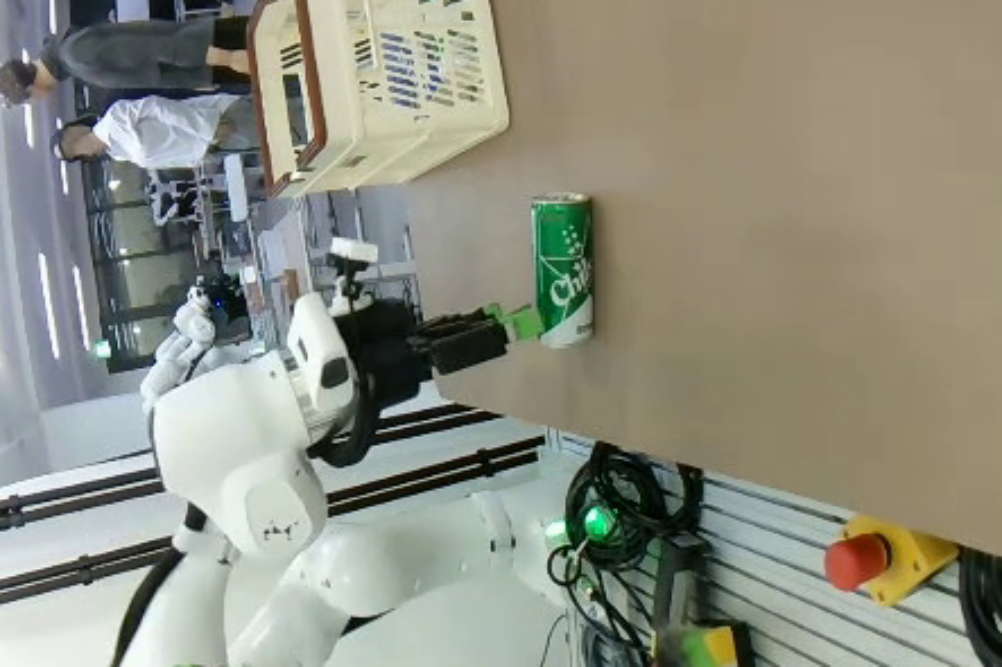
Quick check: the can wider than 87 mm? No.
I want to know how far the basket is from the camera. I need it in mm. 745
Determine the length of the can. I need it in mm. 139
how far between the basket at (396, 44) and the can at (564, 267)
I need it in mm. 289
